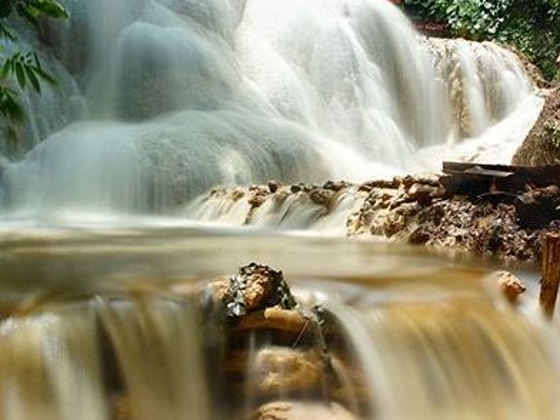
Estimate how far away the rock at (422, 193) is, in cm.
698.4
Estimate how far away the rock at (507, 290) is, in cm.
453.5
